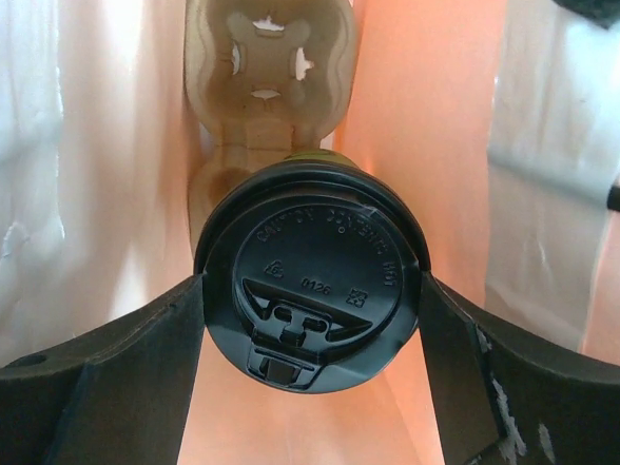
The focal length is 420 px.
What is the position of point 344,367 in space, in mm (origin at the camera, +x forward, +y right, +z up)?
(148, 12, -48)

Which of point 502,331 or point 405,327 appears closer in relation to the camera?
point 502,331

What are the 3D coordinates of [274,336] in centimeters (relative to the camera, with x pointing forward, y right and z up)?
(14.6, -1.2, -3.7)

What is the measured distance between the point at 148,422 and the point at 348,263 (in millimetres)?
73

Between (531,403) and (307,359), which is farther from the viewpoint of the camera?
(307,359)

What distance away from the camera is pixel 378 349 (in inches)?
5.70

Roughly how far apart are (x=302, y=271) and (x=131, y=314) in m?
0.055

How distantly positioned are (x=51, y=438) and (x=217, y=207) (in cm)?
8.7

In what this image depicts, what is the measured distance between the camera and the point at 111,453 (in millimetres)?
78

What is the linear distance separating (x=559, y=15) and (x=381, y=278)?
0.086 metres

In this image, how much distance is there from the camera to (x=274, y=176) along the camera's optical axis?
0.444 ft

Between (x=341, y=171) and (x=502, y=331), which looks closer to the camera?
(x=502, y=331)

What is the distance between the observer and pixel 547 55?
0.081 meters

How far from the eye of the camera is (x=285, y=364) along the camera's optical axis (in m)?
0.149

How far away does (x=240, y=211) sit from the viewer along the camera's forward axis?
134 mm

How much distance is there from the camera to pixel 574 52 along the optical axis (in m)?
0.076

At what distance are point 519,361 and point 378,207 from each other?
0.068 meters

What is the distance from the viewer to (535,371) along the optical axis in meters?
0.068

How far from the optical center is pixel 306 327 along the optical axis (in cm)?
14.5

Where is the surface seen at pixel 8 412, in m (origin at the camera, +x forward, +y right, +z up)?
(0.054, -0.039, -0.023)

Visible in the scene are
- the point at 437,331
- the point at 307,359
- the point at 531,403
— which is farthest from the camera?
the point at 307,359

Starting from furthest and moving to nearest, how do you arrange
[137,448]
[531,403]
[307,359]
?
[307,359] > [137,448] > [531,403]

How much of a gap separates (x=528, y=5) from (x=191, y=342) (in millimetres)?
121
